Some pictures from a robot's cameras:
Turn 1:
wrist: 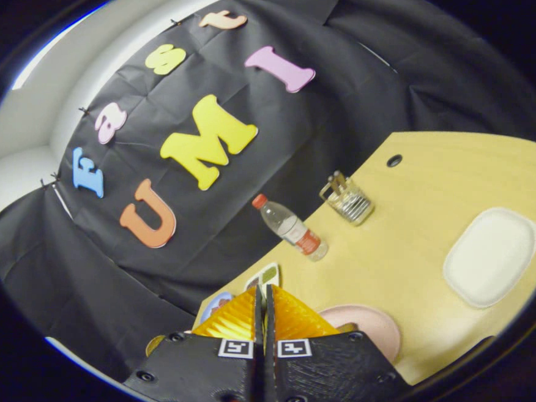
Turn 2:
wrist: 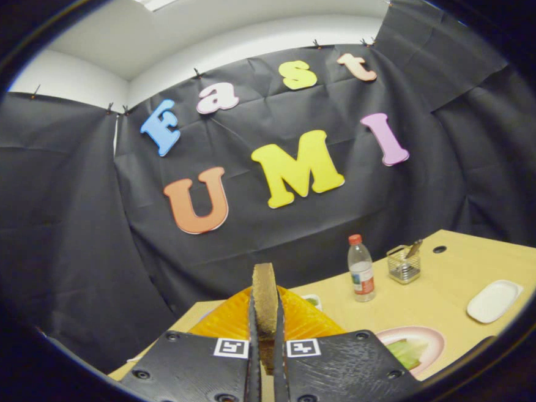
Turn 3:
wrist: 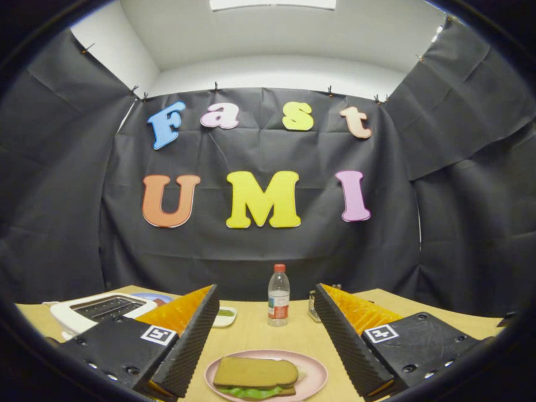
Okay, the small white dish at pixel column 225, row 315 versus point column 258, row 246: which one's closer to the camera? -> small white dish at pixel column 225, row 315
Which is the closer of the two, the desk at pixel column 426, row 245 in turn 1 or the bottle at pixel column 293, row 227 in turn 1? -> desk
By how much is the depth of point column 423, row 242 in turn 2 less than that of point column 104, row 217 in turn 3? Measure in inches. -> 4.6
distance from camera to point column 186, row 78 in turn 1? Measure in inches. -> 26.3
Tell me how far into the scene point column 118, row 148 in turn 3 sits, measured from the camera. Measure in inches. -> 33.1
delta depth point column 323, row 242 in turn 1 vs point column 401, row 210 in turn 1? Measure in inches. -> 4.4
